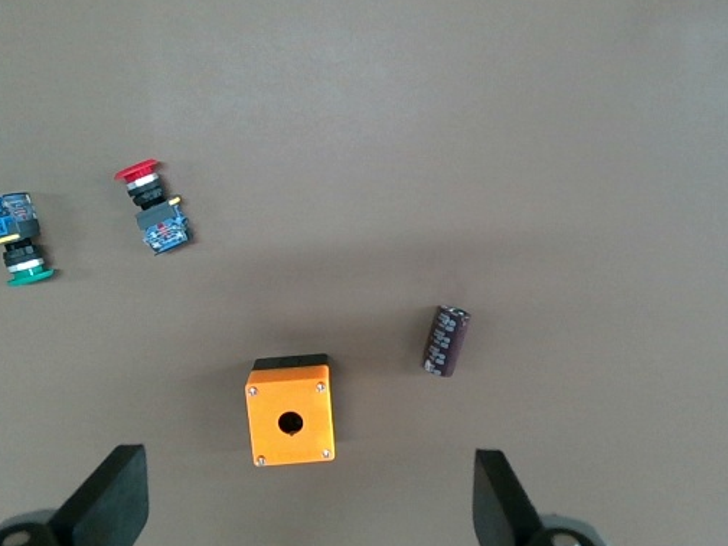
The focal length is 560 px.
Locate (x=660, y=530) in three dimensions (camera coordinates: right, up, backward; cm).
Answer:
(32.3, -28.1, -61.5)

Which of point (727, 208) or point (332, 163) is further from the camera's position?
point (727, 208)

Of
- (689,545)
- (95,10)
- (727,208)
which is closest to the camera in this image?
(95,10)

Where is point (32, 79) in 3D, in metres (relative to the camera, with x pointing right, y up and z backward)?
(-0.288, 0.168, -0.470)

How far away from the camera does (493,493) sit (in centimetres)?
12.8

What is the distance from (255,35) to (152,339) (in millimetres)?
296

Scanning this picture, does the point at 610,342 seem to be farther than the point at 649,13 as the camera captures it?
Yes

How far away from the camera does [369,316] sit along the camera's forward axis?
1.768 ft

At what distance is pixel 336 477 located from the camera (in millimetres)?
575

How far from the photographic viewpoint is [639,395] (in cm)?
57.6

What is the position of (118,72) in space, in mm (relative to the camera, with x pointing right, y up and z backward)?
(-213, 174, -474)

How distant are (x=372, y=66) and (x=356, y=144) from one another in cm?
6.9

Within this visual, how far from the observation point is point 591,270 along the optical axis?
1.782 feet

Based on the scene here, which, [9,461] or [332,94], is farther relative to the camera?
[9,461]

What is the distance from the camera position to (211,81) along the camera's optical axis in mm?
481

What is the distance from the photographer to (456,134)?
506 mm

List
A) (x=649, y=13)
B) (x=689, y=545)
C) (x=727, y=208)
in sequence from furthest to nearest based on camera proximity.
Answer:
(x=689, y=545)
(x=727, y=208)
(x=649, y=13)

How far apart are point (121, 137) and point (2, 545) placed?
1.459ft

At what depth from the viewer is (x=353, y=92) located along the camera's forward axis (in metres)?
0.49

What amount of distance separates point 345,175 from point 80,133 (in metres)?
0.24

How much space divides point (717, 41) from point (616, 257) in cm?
21.3

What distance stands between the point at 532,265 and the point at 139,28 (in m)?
0.41

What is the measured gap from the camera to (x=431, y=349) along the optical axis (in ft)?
1.76
